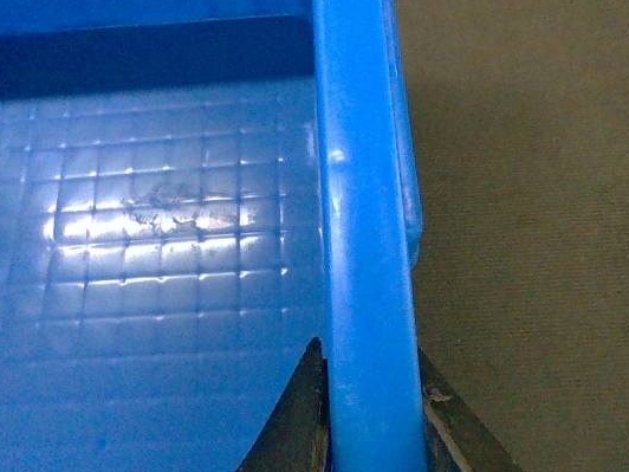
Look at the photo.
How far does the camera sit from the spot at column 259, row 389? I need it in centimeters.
about 22.3cm

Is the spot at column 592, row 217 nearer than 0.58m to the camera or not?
yep

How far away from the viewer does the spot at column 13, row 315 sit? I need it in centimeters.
about 24.8cm

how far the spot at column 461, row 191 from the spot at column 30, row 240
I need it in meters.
about 0.249m

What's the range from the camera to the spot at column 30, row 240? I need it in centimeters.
about 26.2cm

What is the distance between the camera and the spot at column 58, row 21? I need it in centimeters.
about 27.2cm

